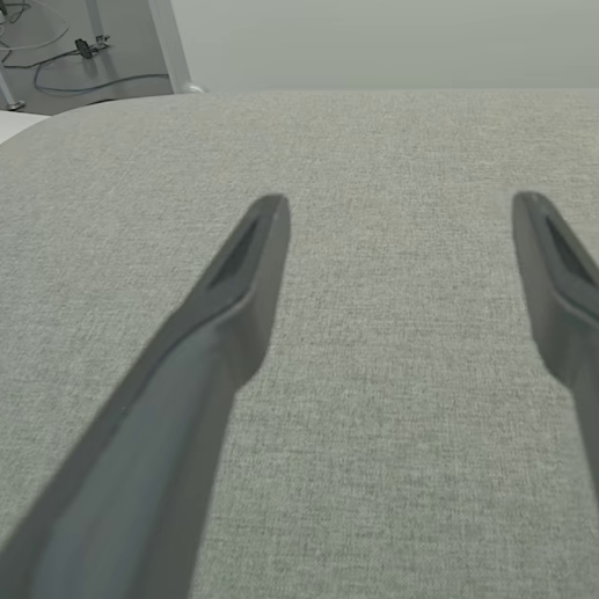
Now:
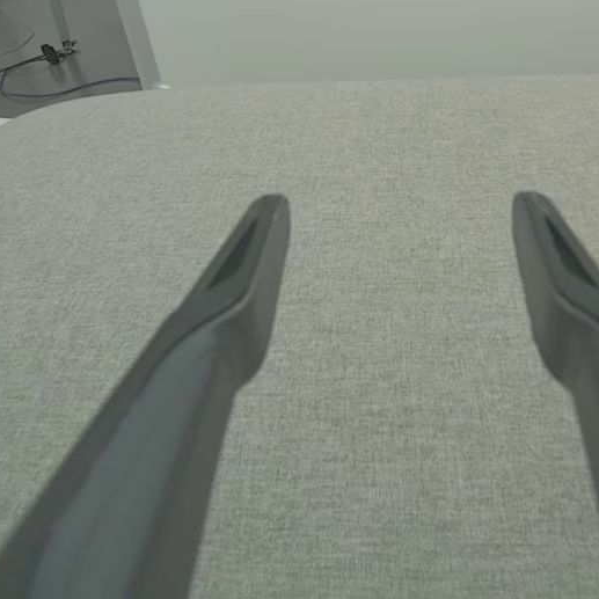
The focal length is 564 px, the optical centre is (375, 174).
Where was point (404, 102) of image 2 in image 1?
[444, 116]
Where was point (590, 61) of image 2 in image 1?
out of view
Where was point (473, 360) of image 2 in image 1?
[524, 422]
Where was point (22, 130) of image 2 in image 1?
[48, 135]
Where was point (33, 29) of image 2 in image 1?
[67, 23]
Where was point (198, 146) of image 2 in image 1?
[227, 159]
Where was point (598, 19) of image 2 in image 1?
out of view
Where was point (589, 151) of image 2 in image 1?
out of view
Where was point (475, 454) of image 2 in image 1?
[528, 537]
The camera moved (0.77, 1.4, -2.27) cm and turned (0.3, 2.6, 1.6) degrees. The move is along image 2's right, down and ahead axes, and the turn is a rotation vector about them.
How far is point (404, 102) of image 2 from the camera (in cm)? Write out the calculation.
Same point in image 1: (444, 116)
Lens distortion: small
With the camera's turn undone = (444, 116) rotated by (-0.3, -2.6, -1.6) degrees = (417, 118)
Disparity in y = 118 − 102 = 16 px
Pixels from centre = 118 − 174 = -56 px
Depth = (focal length × move down − pixels from centre × move ahead) / disparity = (564 × 1.4 − (-56) × (-2.27)) / 16 = (789.6 − 127.12) / 16 = 662.48 / 16 = 41.4 cm
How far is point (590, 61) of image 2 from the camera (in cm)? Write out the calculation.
Same point in image 1: out of view, so can't triangulate
Estimated depth ≈ 68.1 cm
